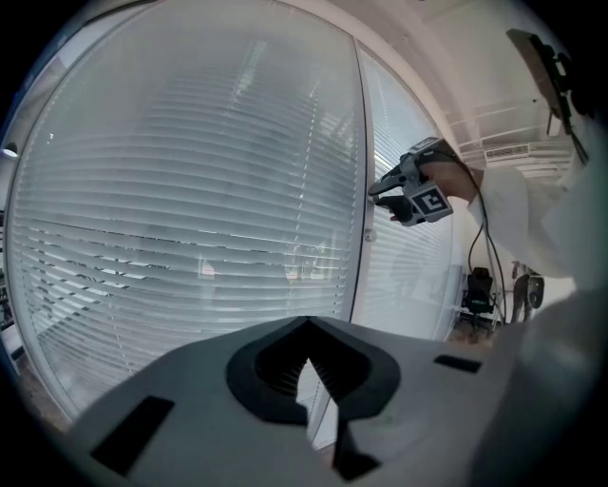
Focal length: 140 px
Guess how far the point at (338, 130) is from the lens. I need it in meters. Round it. 0.32
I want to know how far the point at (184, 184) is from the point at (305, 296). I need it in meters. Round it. 0.31
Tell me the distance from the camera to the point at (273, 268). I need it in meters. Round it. 0.26
